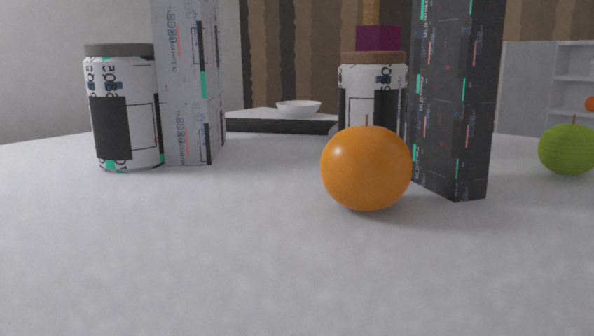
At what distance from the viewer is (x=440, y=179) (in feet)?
1.385

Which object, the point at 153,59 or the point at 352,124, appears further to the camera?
the point at 352,124

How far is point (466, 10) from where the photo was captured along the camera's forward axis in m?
0.366

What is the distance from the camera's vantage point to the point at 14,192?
45.6 cm

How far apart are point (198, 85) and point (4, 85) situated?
45.4 centimetres

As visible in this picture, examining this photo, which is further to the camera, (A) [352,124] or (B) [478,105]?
(A) [352,124]

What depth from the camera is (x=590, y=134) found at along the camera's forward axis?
459mm

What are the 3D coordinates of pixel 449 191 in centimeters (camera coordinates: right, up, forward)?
(14.4, -2.2, 41.1)

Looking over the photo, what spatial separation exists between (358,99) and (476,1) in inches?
7.81

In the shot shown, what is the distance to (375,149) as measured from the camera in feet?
1.156

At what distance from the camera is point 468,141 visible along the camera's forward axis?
1.289 feet

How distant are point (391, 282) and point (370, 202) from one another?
3.95 inches

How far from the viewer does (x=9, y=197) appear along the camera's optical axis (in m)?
0.441

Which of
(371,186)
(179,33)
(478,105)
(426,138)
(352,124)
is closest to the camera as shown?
(371,186)

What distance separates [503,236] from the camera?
333mm

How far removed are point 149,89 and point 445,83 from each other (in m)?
0.329

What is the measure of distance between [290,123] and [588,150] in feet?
1.373

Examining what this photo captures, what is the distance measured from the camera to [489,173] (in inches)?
19.53

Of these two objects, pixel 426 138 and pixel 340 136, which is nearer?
pixel 340 136

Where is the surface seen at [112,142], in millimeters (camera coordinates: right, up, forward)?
(-215, 30, 508)

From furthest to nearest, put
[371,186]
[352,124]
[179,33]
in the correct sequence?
[352,124] → [179,33] → [371,186]

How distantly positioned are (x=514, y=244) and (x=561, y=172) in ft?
0.686

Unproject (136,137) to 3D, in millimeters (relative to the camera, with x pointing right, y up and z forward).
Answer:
(-188, 36, 512)
